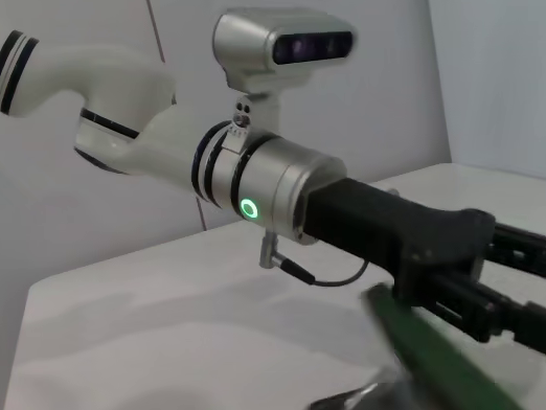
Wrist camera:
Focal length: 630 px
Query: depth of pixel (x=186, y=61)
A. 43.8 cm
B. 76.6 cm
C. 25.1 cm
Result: B
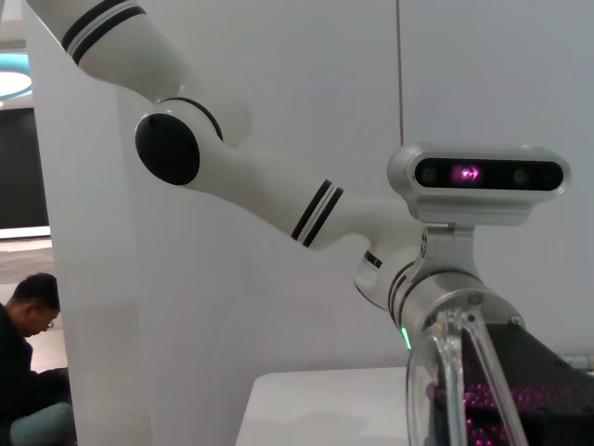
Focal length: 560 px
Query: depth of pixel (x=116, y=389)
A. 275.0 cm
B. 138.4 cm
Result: B
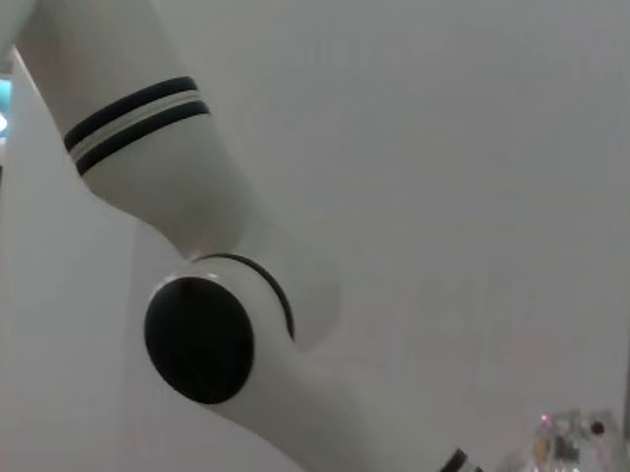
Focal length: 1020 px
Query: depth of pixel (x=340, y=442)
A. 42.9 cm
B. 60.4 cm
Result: A
